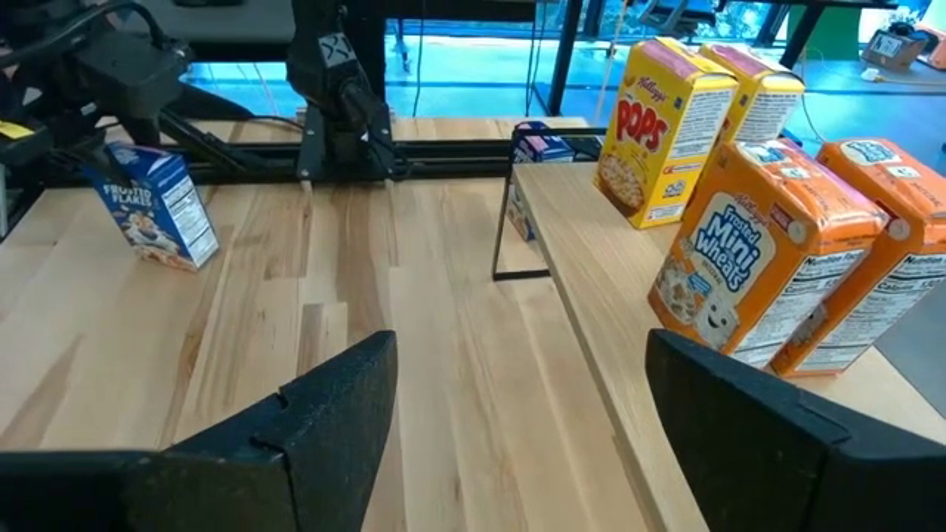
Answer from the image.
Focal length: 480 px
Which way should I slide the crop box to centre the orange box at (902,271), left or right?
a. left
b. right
b
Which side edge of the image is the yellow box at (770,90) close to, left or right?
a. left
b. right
b
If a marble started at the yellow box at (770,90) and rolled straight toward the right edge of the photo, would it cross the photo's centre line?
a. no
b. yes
a
